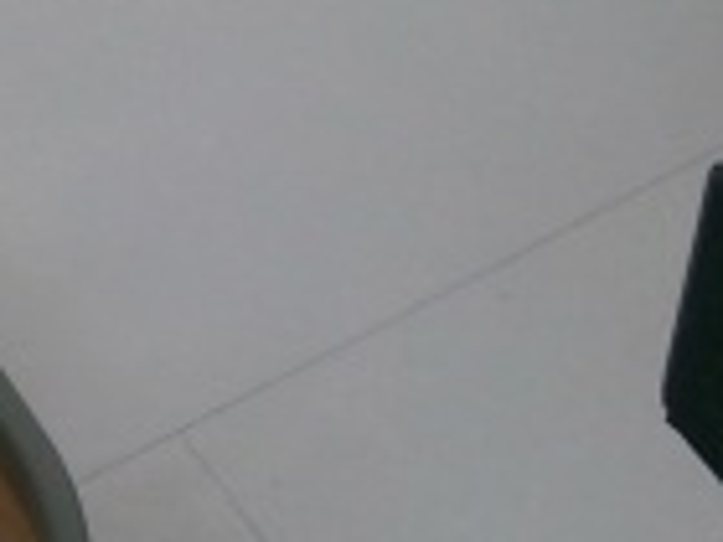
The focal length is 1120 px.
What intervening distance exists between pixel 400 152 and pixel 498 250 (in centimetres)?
4.1

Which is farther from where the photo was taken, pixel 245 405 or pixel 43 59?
pixel 43 59

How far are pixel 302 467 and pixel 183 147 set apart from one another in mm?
102

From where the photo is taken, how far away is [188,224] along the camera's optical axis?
0.937 ft

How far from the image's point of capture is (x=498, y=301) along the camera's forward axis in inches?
11.51

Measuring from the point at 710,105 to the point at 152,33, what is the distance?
0.172 m

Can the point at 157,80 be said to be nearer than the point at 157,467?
No

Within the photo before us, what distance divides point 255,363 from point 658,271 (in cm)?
11.7

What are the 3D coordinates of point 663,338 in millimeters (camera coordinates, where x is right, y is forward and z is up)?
(74, 297, -17)

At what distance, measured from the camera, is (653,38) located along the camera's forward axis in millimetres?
386

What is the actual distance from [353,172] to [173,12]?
8.1 cm

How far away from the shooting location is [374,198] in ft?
1.006

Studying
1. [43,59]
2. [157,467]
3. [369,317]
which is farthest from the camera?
[43,59]

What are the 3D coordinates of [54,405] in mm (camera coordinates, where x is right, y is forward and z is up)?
(-68, 240, -30)

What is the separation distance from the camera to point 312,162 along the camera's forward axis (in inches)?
12.26

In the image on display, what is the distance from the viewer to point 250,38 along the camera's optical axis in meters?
0.341

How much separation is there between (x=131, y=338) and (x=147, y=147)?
0.065 metres

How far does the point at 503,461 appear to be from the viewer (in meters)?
0.260

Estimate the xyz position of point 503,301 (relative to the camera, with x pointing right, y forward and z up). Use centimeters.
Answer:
(3.4, 29.3, -0.8)

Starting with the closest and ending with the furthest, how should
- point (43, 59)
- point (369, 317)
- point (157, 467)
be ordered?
point (157, 467) < point (369, 317) < point (43, 59)

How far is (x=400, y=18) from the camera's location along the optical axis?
0.365 metres

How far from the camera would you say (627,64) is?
0.373 meters
